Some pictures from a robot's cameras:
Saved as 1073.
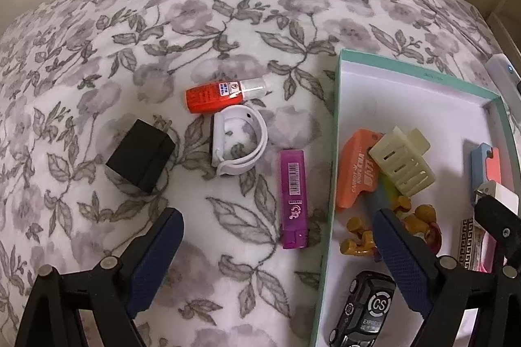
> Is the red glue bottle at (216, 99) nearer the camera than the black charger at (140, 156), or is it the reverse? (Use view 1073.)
black charger
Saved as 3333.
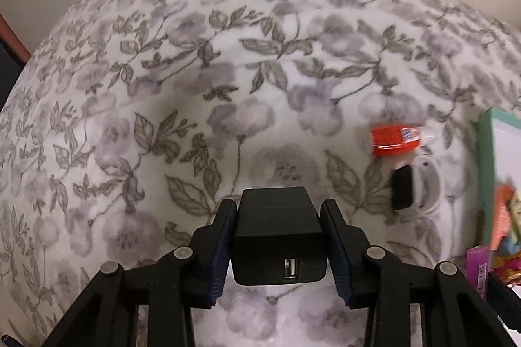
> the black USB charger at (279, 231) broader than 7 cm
No.
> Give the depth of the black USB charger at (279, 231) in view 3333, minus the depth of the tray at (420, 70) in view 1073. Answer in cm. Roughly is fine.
-13
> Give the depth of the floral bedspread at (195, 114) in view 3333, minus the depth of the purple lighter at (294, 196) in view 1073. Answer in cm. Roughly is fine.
7
